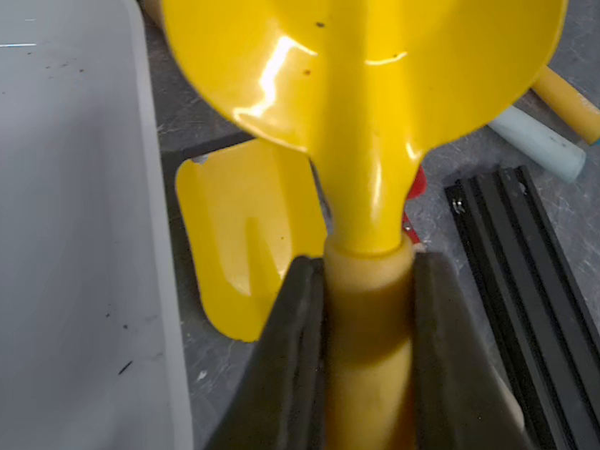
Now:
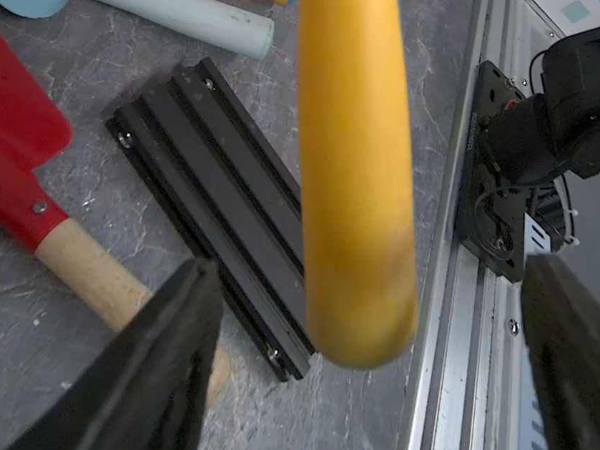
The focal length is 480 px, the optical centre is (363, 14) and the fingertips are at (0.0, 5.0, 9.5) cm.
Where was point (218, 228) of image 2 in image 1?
[518, 315]
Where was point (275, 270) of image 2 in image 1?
[560, 380]
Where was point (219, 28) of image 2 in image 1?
[538, 144]
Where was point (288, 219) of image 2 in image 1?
[573, 336]
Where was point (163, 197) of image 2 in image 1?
[476, 267]
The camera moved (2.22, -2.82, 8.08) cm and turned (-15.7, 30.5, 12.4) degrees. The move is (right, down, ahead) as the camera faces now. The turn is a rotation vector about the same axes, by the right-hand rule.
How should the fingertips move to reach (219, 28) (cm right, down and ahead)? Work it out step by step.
Match in image 1: (538, 144)
Lens distortion: small
Corrected for the turn = (538, 144) rotated by (15.7, -30.5, -12.4) degrees = (281, -6)
Shift in x = 281 - 219 = 62 px
Pixels from centre = 281 - 363 = -82 px
Depth = (focal length * move right - pixels from centre * move ahead) / shift = (480 * 2.22 - (-82) * 8.08) / 62 = (1065.6 - (-662.56)) / 62 = 1728.16 / 62 = 27.9 cm
Right of the camera = (x - centre x) * depth / focal length = (219 - 363) * 27.9 / 480 = -8.4 cm
Down from the camera = (y - centre y) * depth / focal length = (28 - 14) * 27.9 / 480 = 0.8 cm
From the fingertips = (right, down, depth) - fingertips = (-8.4, 0.8, 27.9) - (0.0, 5.0, 9.5) = (-8.4, -4.2, 18.4) cm
Would closing now pinch that exact spot? no
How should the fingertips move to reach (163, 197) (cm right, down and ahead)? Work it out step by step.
Match in image 1: (476, 267)
Lens distortion: small
Corrected for the turn = (476, 267) rotated by (15.7, -30.5, -12.4) degrees = (250, 115)
Shift in x = 250 - 163 = 87 px
Pixels from centre = 250 - 363 = -113 px
Depth = (focal length * move right - pixels from centre * move ahead) / shift = (480 * 2.22 - (-113) * 8.08) / 87 = (1065.6 - (-913.04)) / 87 = 1978.64 / 87 = 22.7 cm
Right of the camera ≈ -9.5 cm
Down from the camera ≈ 8.2 cm
From the fingertips = (right, down, depth) - fingertips = (-9.5, 8.2, 22.7) - (0.0, 5.0, 9.5) = (-9.5, 3.2, 13.2) cm
Would closing now pinch that exact spot? no
